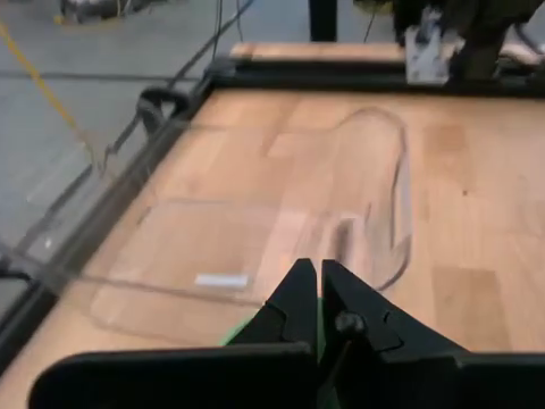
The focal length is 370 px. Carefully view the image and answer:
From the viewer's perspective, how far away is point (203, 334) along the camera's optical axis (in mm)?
272

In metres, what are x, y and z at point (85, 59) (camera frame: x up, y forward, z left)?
(1.129, 2.903, 1.456)

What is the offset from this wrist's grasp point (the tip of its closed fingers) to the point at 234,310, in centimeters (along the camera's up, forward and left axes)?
(-6.2, 17.5, 4.3)

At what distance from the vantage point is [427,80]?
0.473 meters

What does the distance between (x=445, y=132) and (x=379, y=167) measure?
0.338ft

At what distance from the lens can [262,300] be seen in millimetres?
289

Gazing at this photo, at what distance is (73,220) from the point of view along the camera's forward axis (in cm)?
33.0

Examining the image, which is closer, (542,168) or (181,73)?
(542,168)

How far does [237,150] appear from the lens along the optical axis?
438mm

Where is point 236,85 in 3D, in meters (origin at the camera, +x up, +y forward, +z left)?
(0.175, 0.547, 0.053)

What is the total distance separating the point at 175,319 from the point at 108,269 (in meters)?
0.089

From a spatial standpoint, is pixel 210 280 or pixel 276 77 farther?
pixel 276 77

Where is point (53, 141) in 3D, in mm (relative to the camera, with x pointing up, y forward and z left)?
(349, 2064, 1210)

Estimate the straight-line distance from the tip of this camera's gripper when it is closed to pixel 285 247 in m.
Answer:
0.217

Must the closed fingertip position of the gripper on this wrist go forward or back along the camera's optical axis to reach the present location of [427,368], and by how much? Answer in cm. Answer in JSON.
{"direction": "back", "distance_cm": 6.6}

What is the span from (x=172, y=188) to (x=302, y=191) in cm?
14.2

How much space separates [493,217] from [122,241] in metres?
0.343

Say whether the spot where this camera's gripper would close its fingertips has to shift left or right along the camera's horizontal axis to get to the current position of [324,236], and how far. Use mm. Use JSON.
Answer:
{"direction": "right", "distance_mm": 33}

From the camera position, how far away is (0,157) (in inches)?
78.84

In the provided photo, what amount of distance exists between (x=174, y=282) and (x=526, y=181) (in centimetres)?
34.5

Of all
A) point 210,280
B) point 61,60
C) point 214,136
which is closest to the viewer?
point 210,280

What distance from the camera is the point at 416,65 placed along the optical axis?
19.75 inches

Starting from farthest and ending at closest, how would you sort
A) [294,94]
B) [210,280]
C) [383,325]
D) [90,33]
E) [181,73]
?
[90,33] → [181,73] → [294,94] → [210,280] → [383,325]

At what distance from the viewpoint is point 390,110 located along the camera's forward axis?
1.535 ft

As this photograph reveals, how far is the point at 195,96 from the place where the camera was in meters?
0.514

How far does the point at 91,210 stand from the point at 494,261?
355 millimetres

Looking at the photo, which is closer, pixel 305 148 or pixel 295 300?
pixel 295 300
